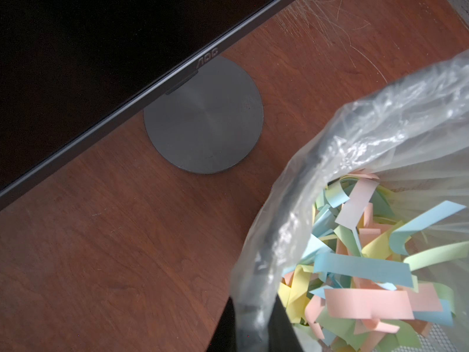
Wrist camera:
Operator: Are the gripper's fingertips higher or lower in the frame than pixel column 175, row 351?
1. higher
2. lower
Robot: 1.
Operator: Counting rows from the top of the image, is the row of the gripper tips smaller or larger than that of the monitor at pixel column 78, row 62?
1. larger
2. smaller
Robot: 1.
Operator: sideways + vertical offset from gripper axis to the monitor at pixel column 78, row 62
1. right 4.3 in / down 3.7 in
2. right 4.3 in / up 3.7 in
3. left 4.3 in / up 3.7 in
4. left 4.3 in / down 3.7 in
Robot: 3.
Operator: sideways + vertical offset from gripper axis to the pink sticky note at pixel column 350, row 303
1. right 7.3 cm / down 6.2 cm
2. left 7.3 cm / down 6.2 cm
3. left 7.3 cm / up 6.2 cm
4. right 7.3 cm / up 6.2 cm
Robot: 1.
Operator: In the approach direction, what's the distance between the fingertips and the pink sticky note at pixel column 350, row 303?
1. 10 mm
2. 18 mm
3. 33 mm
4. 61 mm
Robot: 3.
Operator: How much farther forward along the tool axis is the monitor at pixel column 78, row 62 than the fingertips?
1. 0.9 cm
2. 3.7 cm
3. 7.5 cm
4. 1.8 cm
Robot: 3.
